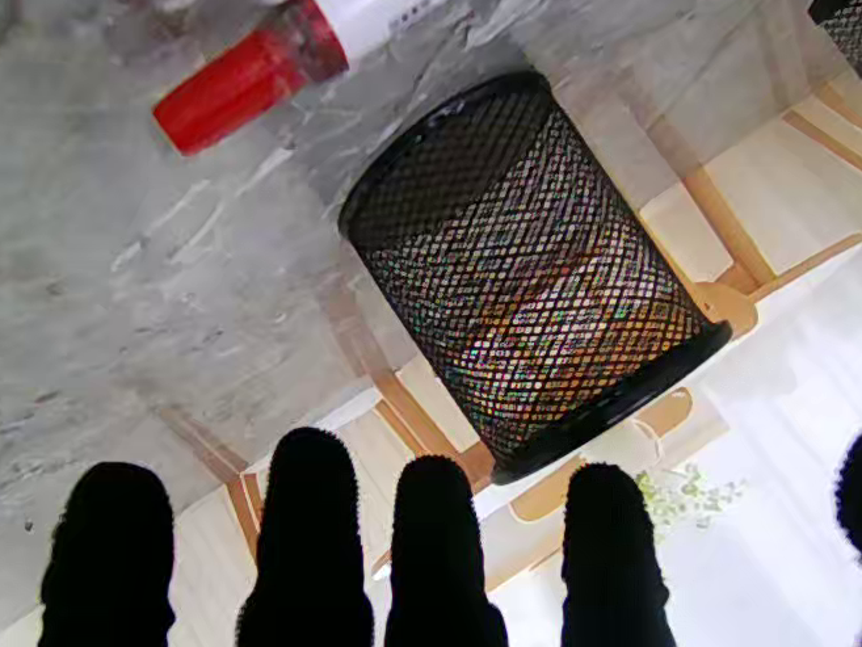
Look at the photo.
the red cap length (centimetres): 2.6
